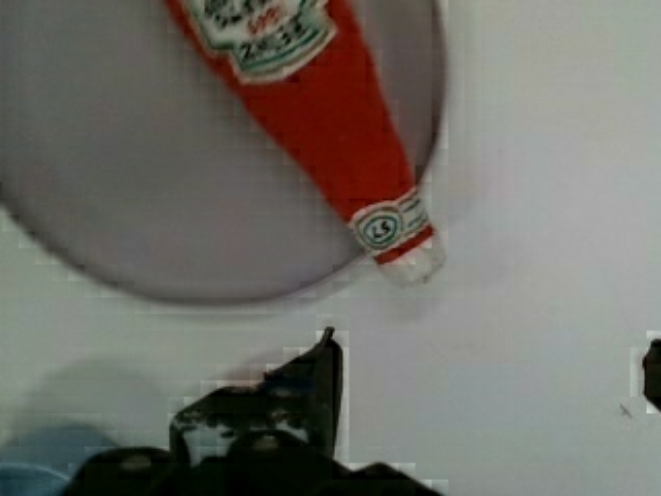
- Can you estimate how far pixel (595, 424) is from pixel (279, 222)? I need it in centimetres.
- 18.7 cm.
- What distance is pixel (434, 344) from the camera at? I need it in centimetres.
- 31.9 cm.
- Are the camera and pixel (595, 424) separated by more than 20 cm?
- Yes.
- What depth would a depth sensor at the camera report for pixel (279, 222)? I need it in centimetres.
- 33.0 cm.
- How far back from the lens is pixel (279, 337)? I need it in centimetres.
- 32.5 cm.
